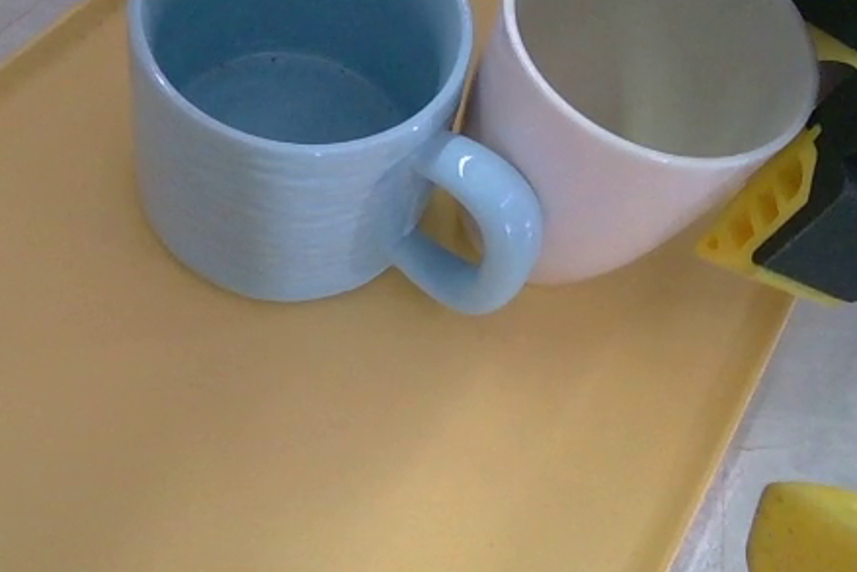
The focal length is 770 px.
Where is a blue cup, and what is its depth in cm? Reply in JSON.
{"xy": [299, 20], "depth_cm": 26.6}
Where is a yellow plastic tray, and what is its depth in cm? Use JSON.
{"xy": [377, 498], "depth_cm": 22.9}
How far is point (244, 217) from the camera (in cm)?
20.6
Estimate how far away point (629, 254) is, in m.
0.221
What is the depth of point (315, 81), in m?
0.282
